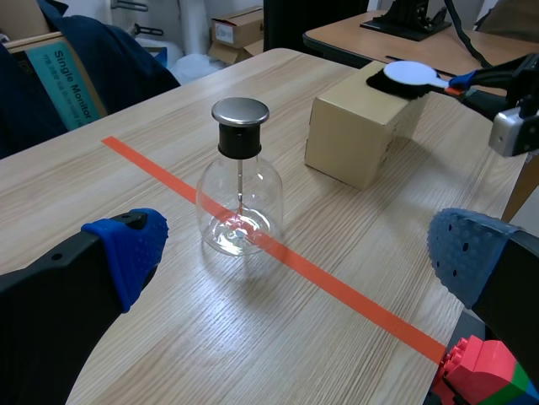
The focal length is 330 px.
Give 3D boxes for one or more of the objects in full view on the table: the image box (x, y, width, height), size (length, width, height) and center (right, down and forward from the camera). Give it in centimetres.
1. clear glass bottle: [196, 98, 87, 158]; [8.3, 5.7, 15.5]; [-3.0, -1.3, 32.6] cm

